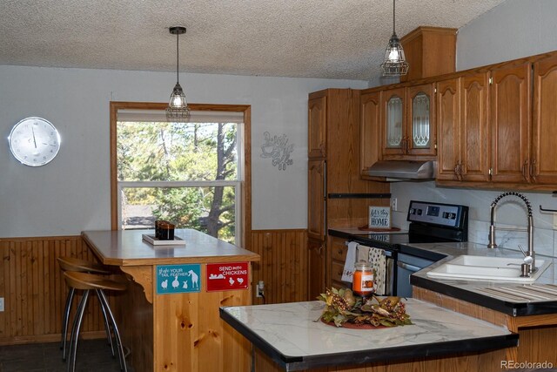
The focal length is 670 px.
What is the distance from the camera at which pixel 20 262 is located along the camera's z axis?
5645 millimetres

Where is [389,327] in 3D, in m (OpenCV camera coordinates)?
(0.42, 0.53, 2.51)

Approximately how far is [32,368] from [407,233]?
317cm

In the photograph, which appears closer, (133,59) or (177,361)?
(177,361)

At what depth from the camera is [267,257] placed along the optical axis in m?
6.28

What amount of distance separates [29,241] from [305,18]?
9.78 ft

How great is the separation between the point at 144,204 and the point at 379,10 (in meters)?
2.78

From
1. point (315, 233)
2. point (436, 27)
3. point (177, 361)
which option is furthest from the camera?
point (315, 233)

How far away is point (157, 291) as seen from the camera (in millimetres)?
3898

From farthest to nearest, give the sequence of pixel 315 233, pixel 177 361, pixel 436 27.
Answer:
pixel 315 233, pixel 436 27, pixel 177 361

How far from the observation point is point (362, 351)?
2199mm

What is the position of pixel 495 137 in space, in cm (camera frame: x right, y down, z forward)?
(136, -30, 418)

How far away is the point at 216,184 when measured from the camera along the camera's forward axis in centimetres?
627

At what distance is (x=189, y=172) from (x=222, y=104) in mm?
700

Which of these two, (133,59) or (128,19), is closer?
(128,19)

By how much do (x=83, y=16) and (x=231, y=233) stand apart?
2.61 metres

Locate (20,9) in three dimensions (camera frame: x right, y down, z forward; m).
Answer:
(-1.67, -1.14, 4.31)

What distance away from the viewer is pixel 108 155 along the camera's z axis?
586cm

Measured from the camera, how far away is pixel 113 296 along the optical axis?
5766 millimetres

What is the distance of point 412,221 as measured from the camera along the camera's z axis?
221 inches

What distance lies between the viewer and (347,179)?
598cm

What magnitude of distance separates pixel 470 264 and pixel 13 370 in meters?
3.35

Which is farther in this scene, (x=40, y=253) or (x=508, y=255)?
(x=40, y=253)
